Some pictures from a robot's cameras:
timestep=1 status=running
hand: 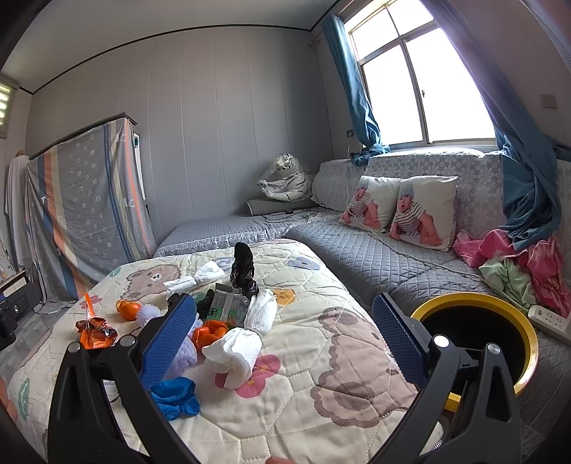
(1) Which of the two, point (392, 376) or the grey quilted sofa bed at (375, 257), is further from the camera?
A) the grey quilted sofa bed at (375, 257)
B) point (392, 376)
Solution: A
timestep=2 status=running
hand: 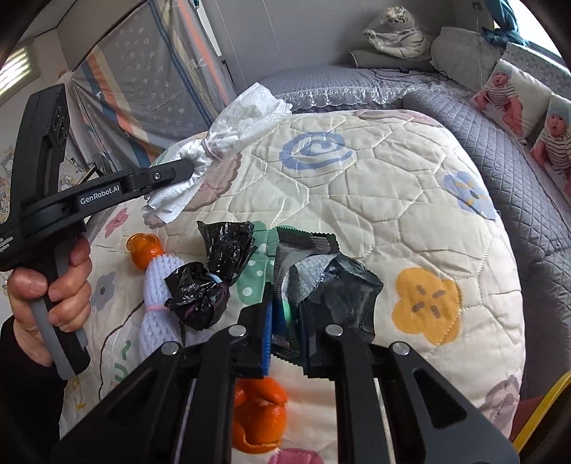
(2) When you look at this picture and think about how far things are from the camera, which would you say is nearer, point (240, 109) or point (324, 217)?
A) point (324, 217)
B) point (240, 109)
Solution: B
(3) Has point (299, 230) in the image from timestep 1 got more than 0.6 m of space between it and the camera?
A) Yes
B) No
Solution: A
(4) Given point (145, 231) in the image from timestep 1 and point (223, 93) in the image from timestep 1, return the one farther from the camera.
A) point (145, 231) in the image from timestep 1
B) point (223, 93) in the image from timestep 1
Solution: B
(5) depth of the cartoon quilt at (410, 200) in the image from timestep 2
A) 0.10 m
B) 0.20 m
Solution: B
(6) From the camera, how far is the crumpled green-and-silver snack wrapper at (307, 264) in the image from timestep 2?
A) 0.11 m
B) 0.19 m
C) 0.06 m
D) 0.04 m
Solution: A
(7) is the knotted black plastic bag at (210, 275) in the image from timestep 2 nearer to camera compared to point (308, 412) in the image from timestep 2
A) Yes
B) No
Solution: B
